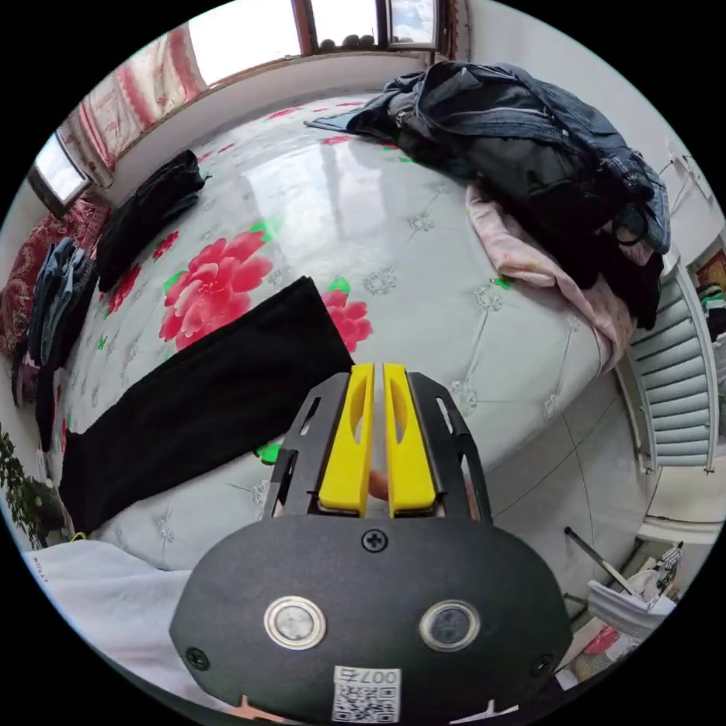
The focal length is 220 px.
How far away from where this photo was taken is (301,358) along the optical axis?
0.22 metres

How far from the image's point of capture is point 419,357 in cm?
21.2

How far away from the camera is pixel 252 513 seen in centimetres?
17.6

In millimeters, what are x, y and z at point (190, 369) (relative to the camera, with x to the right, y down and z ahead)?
(-219, 7, 227)

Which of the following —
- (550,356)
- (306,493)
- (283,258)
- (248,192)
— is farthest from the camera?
(248,192)

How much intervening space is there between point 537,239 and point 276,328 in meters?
0.41

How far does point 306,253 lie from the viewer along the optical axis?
27.0cm

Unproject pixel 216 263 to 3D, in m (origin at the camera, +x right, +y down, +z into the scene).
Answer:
(-0.240, -0.164, 0.290)

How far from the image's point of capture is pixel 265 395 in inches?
8.22

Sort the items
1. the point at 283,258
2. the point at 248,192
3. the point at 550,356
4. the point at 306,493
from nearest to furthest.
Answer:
1. the point at 306,493
2. the point at 550,356
3. the point at 283,258
4. the point at 248,192

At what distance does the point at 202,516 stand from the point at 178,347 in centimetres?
23.0

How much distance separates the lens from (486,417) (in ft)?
0.61

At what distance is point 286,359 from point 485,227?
31.6 cm

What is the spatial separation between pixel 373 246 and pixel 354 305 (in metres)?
0.10

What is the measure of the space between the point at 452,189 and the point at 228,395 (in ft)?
1.58

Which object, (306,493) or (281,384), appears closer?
(306,493)

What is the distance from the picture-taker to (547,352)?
201mm

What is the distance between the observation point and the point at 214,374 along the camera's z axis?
0.720 ft

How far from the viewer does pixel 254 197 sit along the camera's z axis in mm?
345

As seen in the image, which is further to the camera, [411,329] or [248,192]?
[248,192]

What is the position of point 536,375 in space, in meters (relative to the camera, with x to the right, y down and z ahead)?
(0.193, 0.012, 0.195)

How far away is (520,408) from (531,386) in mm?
30

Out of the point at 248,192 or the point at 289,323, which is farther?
the point at 248,192
